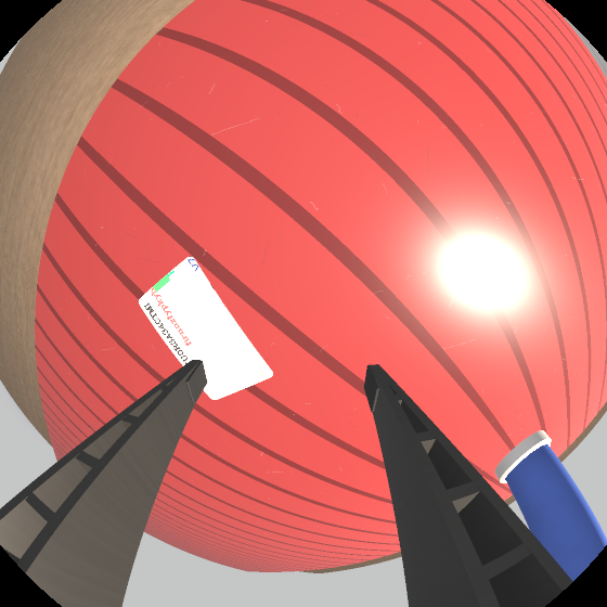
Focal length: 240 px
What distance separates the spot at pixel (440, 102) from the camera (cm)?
8 centimetres.
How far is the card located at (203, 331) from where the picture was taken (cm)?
13 centimetres.
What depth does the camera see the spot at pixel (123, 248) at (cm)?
12 centimetres.
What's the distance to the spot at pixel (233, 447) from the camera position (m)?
0.17 metres.
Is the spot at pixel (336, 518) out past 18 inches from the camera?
No.
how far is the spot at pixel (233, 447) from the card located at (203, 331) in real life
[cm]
11 centimetres.
